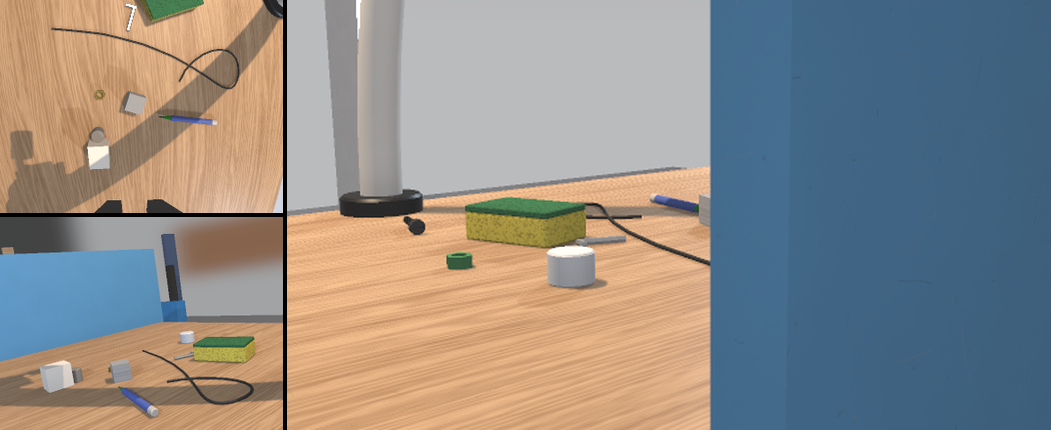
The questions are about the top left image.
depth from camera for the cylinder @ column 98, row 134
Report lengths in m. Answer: 0.391 m
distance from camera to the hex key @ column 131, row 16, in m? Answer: 0.370 m
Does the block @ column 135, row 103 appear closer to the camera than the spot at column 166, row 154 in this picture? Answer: yes
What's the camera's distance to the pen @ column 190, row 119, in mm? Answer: 422 mm
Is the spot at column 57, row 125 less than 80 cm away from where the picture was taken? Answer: yes
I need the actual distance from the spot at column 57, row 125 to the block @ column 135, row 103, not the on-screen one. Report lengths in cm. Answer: 15.3 cm
